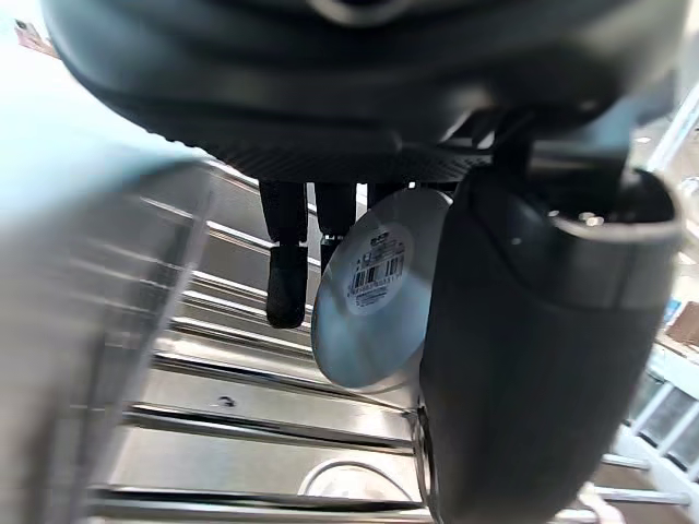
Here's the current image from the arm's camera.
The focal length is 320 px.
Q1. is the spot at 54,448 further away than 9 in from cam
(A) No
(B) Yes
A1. (A) No

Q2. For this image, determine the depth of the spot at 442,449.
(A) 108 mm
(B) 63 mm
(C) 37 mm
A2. (B) 63 mm

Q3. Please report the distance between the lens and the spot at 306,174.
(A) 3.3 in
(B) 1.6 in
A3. (A) 3.3 in

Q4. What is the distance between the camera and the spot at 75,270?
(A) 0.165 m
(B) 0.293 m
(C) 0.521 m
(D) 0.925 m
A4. (A) 0.165 m

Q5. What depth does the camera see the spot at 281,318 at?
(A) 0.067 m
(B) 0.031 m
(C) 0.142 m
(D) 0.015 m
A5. (C) 0.142 m

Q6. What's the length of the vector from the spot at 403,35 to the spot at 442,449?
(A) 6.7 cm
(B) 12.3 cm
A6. (A) 6.7 cm

